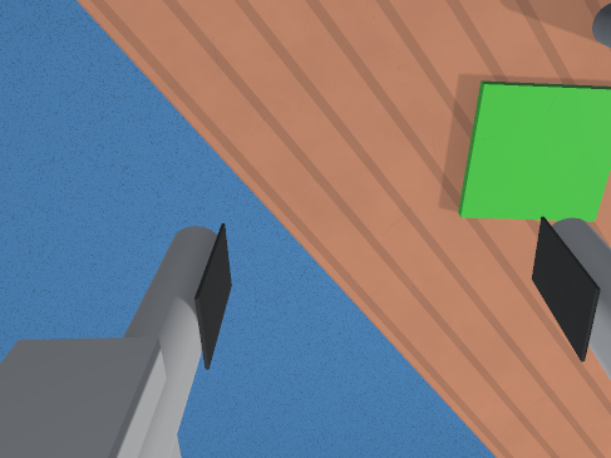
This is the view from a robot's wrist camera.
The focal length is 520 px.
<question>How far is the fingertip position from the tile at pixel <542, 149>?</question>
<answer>Approximately 21.7 cm.</answer>
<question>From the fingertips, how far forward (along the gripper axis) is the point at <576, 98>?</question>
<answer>Approximately 17.7 cm.</answer>
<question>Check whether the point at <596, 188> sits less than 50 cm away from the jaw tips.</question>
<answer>Yep.</answer>
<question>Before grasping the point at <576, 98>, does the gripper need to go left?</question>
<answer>Nope.</answer>
